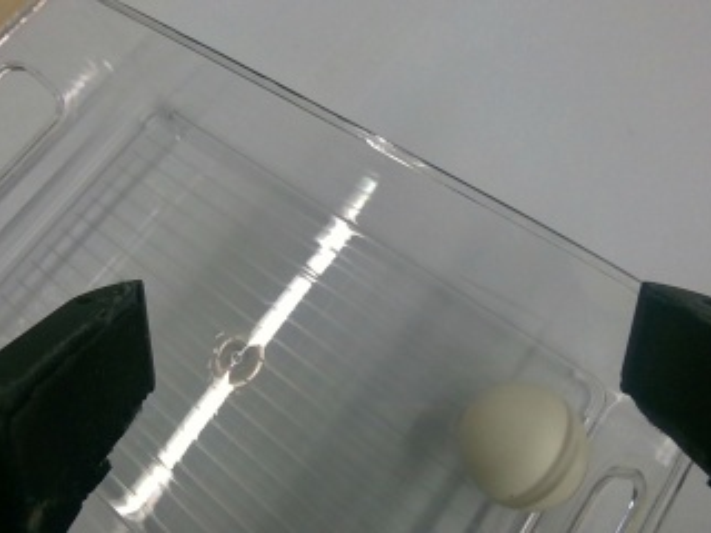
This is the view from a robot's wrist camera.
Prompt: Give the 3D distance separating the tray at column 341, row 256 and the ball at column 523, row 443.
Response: 10.8 centimetres

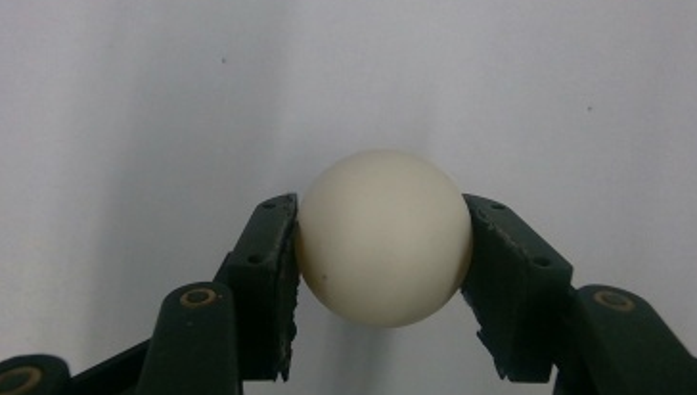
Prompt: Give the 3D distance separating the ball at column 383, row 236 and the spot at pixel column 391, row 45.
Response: 9.5 centimetres

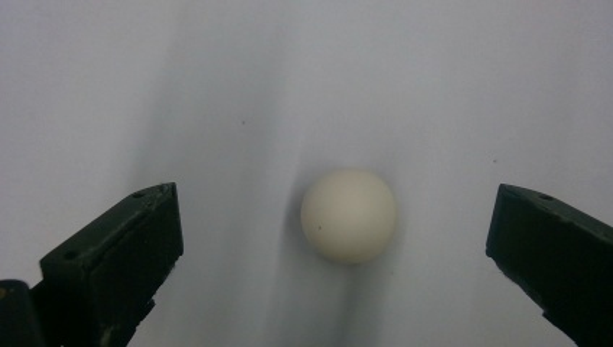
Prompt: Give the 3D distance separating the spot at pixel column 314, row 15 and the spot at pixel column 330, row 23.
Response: 1.0 centimetres

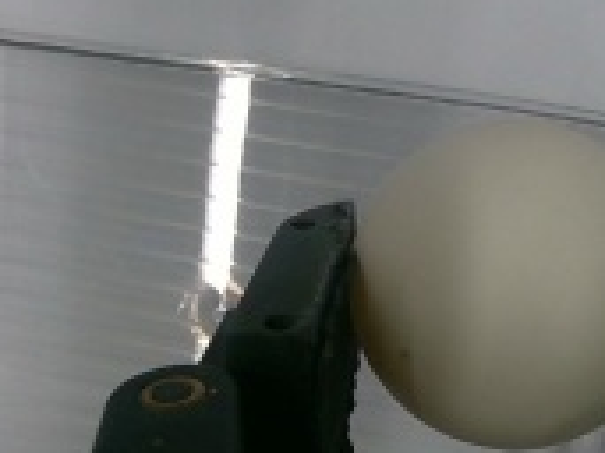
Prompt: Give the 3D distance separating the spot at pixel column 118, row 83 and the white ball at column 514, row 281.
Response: 20.0 centimetres

